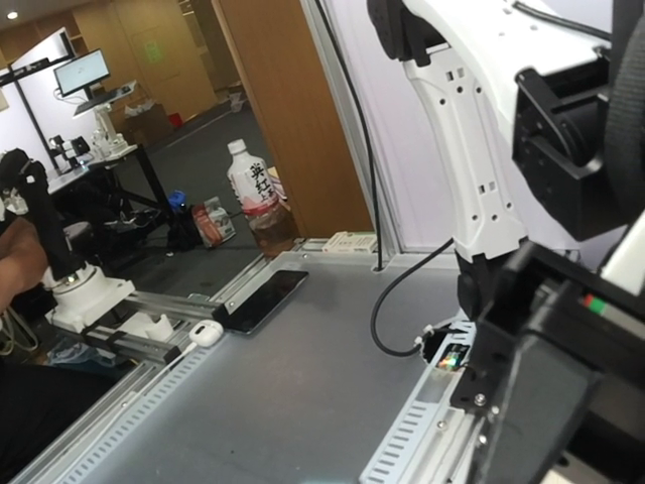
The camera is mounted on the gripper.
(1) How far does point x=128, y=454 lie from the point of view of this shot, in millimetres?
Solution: 609
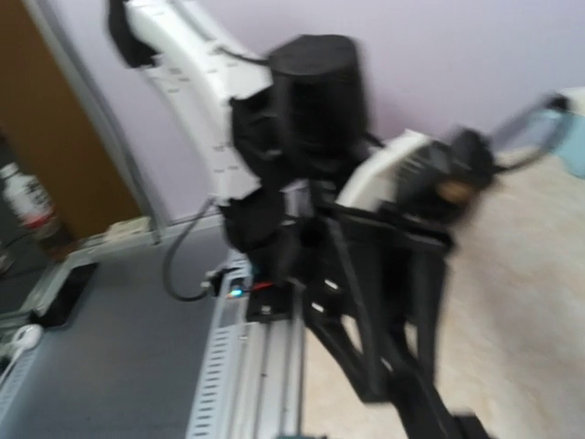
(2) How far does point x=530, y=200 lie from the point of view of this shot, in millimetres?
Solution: 616
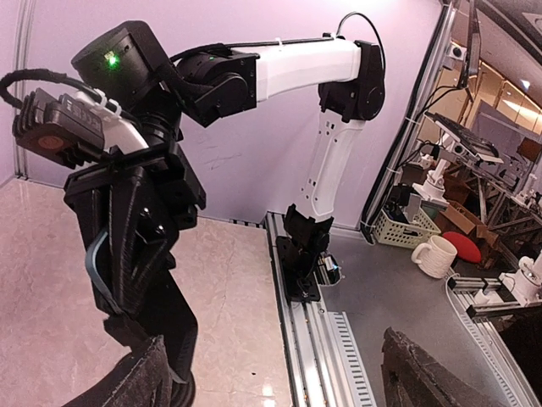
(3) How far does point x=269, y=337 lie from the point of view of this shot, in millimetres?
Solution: 459
